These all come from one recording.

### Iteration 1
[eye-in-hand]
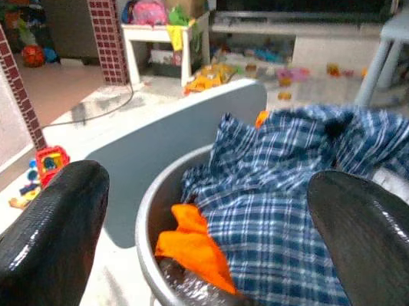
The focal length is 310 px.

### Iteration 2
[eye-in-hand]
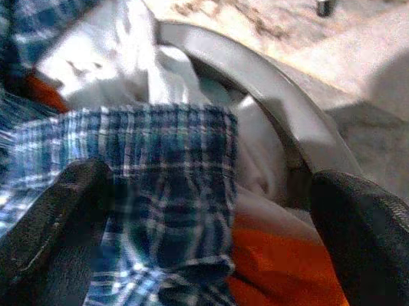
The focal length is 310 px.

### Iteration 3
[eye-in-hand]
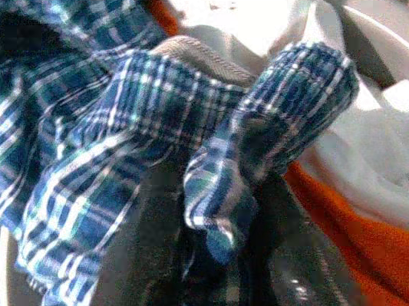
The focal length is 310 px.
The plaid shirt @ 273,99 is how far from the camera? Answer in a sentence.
From the viewpoint of this photo, the plaid shirt @ 273,99 is 7.5 centimetres away.
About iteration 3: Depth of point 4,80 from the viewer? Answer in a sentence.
The range from the camera to point 4,80 is 10.9 centimetres.
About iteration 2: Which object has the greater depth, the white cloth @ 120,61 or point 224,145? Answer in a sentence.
Of the white cloth @ 120,61 and point 224,145, the one farther from the camera is the white cloth @ 120,61.
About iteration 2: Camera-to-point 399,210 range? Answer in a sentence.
From the lens, point 399,210 is about 7.1 centimetres away.
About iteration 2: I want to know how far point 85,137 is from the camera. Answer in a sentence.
Point 85,137 sits 10.8 centimetres from the camera.
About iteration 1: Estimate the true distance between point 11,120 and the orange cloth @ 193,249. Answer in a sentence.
Point 11,120 and the orange cloth @ 193,249 are 130.1 centimetres apart.
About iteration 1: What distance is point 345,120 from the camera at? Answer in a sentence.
The camera's distance to point 345,120 comes out to 36.7 centimetres.
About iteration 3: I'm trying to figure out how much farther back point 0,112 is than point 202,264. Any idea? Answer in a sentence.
The difference in camera distance, point 0,112 minus point 202,264, is 3.9 centimetres.
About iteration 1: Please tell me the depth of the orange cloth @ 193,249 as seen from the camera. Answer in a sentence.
Relative to the camera, the orange cloth @ 193,249 sits at a depth of 36.0 centimetres.
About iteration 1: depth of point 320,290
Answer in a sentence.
The photo places point 320,290 at a depth of 26.9 centimetres.
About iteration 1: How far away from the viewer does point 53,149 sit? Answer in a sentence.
The range from the camera to point 53,149 is 129.7 centimetres.
